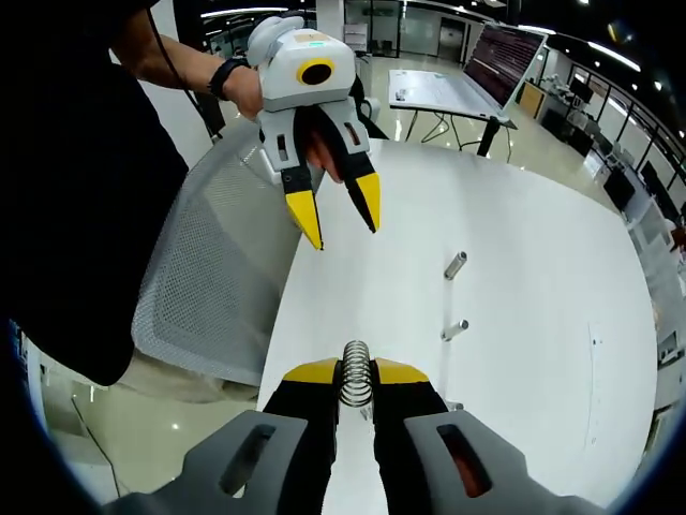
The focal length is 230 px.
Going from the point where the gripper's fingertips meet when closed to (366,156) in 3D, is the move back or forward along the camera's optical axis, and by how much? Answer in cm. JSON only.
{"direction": "forward", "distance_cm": 5.3}

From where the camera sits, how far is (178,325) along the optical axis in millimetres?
176

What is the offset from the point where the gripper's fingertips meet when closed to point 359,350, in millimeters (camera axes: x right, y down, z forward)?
(0, -9, 3)

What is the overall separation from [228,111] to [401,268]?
11.705 feet

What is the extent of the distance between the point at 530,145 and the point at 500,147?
0.801 metres

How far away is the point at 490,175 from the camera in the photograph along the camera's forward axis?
17.60 inches

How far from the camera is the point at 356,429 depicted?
214 mm

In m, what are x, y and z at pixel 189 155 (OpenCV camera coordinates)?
(-1.635, -1.068, 1.654)

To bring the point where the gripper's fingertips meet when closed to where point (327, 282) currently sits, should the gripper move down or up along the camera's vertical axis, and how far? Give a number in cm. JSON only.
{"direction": "up", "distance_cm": 3.2}

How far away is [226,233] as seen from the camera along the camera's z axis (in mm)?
277

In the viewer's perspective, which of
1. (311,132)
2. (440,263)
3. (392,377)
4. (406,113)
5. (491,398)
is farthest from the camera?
(406,113)

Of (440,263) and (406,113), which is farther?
(406,113)

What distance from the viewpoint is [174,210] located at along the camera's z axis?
0.663 ft

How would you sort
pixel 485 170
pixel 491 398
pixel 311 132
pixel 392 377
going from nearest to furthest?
pixel 392 377, pixel 311 132, pixel 491 398, pixel 485 170

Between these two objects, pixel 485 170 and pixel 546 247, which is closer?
pixel 546 247

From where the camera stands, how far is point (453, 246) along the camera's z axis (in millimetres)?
343

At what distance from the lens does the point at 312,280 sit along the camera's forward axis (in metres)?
0.319

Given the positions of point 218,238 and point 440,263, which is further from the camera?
point 440,263

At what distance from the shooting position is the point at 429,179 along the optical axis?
42.9 centimetres

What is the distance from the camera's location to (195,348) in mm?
184

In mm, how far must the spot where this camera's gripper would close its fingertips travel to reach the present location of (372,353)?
149

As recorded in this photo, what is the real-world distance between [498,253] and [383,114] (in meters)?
2.375

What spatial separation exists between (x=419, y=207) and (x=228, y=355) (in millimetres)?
376

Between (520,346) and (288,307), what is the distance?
0.344 m

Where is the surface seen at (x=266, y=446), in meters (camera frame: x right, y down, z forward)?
(-0.023, 0.050, 0.043)

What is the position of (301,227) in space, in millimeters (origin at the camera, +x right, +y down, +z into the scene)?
(-39, -26, 170)

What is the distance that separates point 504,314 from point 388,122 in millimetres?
2267
